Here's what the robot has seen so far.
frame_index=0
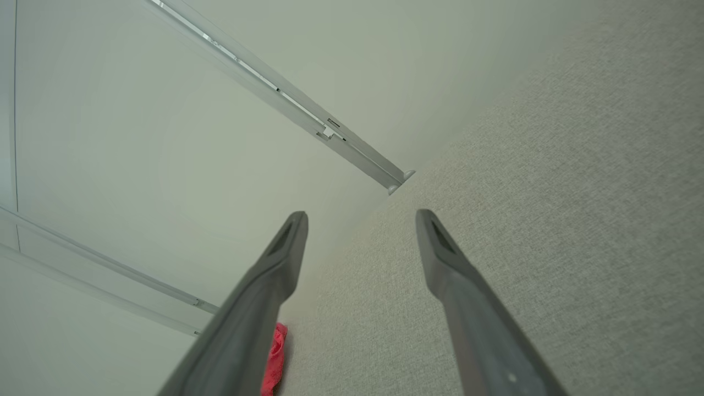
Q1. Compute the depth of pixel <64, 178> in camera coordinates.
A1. About 35.8 inches from the camera.

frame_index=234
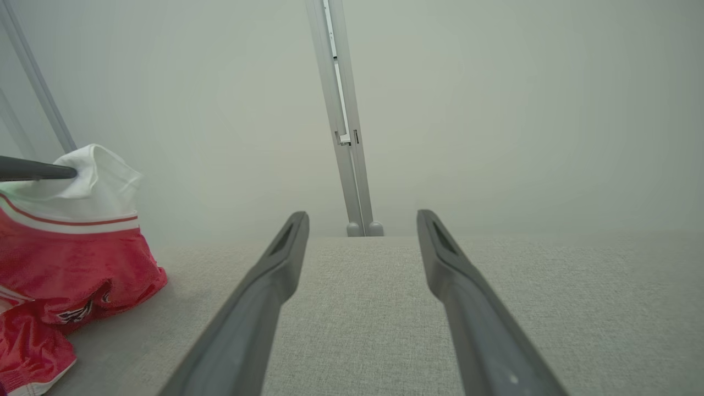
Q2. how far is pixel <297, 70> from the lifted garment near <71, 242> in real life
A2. I'd say 21.8 inches.

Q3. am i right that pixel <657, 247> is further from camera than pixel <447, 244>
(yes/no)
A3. yes

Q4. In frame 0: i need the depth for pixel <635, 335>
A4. Around 5.1 inches.

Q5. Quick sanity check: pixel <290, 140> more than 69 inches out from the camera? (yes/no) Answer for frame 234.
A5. no

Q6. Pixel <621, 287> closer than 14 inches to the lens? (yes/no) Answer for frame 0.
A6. yes

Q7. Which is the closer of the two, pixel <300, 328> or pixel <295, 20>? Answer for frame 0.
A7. Going with pixel <300, 328>.

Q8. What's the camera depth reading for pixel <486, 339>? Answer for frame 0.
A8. 2.4 inches.

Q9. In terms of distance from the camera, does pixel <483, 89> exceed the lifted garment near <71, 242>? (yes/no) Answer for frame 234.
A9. yes

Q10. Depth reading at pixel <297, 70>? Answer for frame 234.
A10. I'd estimate 26.2 inches.

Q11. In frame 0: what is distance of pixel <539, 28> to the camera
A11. That's 21.8 inches.

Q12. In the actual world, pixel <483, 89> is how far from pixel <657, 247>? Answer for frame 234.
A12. That's roughly 15.8 inches.

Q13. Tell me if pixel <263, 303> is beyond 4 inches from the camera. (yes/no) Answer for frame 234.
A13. no

